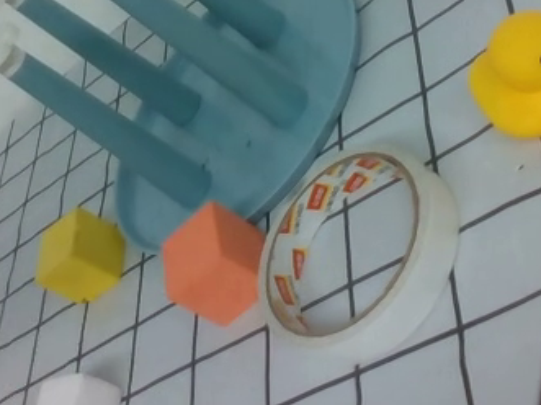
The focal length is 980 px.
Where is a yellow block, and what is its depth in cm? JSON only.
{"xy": [82, 245], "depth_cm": 49.4}
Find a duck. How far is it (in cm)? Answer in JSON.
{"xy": [540, 77], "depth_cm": 32.5}
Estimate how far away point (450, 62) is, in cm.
39.8
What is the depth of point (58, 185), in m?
0.599
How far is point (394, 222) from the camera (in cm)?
37.5
